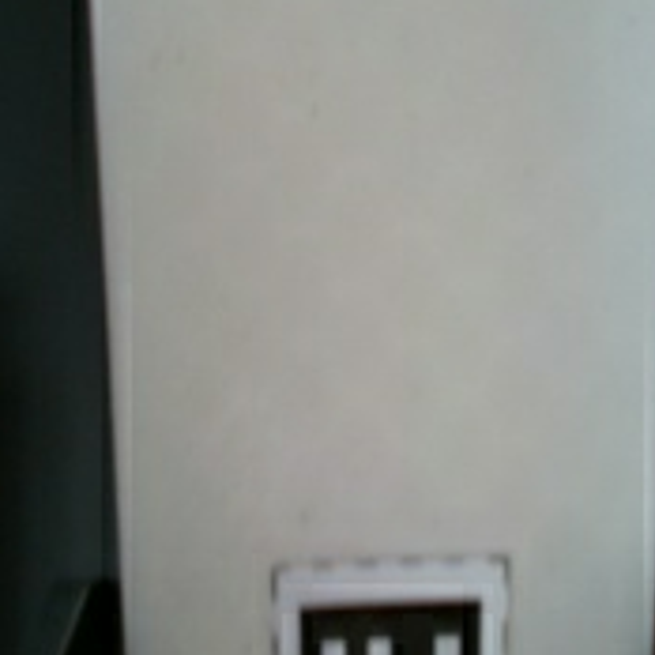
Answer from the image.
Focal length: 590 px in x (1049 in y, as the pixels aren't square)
The distance between the lens and point (x=84, y=449) is 181 millimetres.
The distance between the lens and point (x=80, y=178) is 172 millimetres.
Seen from the camera, point (x=13, y=464) lies at a depth of 180 millimetres.
The straight-line distance between point (x=80, y=178) and point (x=20, y=69) is 22 millimetres.
Taking depth into account, point (x=84, y=449) and point (x=9, y=449) are 21 millimetres apart.
